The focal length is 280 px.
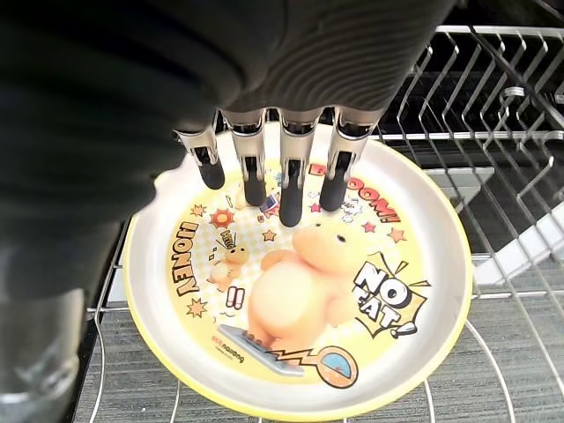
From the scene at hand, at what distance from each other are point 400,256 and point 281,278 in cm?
8.6

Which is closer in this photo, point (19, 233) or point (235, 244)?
point (19, 233)

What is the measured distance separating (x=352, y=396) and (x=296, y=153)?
136 mm

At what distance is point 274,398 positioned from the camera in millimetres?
157

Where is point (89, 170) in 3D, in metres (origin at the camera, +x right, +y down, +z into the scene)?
(-0.038, -0.012, 0.060)

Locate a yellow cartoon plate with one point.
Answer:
(300, 292)

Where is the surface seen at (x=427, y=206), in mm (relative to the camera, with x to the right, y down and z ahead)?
(115, -14, 201)

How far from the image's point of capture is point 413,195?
0.681ft

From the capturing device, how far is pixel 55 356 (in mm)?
79

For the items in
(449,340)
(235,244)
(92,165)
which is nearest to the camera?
(92,165)

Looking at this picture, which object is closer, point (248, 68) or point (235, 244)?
point (248, 68)

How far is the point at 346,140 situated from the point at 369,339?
0.415ft

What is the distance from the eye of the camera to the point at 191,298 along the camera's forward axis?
19.4 centimetres

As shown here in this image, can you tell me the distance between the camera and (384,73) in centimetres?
7.9

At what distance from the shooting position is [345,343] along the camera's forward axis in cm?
17.5

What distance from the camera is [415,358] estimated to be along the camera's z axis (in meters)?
0.160

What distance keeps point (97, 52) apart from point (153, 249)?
0.170 meters

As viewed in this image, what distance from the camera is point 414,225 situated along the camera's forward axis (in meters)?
0.205
